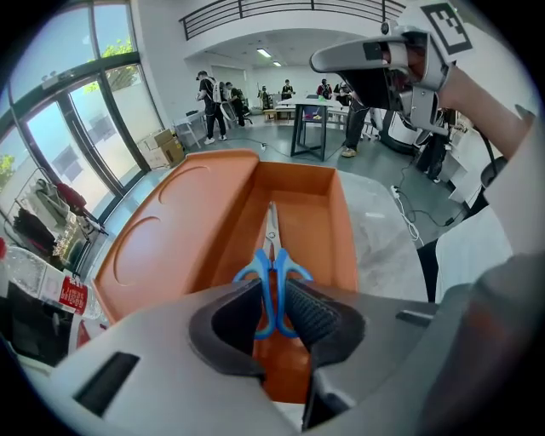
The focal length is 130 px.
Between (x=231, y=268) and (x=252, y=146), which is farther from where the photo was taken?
(x=252, y=146)

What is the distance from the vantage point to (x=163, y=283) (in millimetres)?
77

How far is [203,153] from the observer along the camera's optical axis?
7.43 inches

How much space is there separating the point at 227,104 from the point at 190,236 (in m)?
3.99

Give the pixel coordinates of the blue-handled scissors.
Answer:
(271, 255)

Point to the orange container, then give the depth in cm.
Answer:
[191, 230], 10.8 cm

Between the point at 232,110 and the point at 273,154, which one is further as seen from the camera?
the point at 232,110

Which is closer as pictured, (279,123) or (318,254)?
(318,254)

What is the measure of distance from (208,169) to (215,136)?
351.9cm

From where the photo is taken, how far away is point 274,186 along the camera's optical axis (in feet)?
0.70

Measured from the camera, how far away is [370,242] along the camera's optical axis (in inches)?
5.99

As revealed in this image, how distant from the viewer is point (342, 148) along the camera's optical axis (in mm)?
1883

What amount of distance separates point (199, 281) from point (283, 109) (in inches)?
144.96

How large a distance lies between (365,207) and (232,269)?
0.23 meters

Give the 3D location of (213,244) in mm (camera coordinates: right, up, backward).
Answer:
(-52, -25, -105)

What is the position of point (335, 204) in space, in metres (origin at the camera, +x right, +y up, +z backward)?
(0.083, 0.016, -0.159)

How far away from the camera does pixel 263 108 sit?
3.65 m

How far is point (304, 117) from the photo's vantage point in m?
1.70

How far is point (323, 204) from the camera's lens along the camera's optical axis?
0.644ft
